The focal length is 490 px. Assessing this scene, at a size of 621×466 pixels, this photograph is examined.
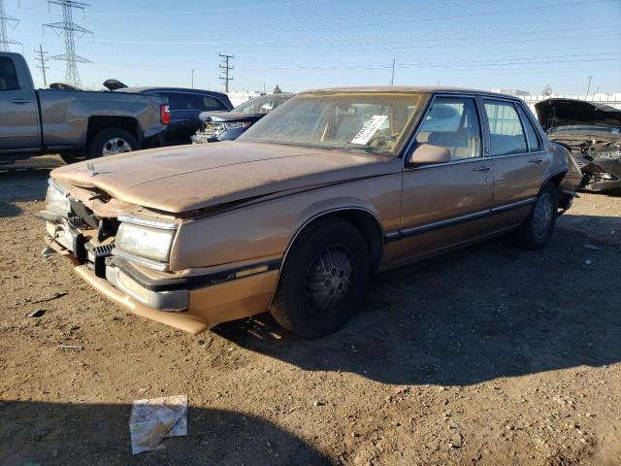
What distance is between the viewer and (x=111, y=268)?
109 inches

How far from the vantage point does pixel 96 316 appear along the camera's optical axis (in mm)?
3430

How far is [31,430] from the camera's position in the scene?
2.32m

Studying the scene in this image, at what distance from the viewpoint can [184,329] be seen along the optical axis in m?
2.65

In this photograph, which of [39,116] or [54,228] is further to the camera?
[39,116]

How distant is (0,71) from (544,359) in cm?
882

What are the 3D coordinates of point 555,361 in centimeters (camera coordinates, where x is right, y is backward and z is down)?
(159, -318, 83)

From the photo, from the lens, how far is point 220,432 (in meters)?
2.37

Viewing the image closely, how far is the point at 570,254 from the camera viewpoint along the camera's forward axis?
18.0 ft

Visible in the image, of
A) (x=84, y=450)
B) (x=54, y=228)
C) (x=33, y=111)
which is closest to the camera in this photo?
(x=84, y=450)

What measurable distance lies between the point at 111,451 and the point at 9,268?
276cm

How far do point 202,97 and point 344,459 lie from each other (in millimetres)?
11539

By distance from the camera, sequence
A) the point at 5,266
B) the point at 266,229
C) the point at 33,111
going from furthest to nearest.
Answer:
the point at 33,111 > the point at 5,266 > the point at 266,229

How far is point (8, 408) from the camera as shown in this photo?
2.47m

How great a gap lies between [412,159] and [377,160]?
0.27 m

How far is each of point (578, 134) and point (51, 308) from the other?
381 inches

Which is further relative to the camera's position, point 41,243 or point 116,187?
point 41,243

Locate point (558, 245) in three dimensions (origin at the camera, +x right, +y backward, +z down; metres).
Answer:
(2.97, -5.88, 0.15)

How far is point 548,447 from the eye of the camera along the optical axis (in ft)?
7.84

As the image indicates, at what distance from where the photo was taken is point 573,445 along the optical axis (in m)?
2.42

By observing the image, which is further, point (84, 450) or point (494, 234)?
point (494, 234)

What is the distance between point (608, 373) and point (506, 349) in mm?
599

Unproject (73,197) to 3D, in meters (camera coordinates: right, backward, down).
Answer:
(-1.52, -3.13, -0.23)
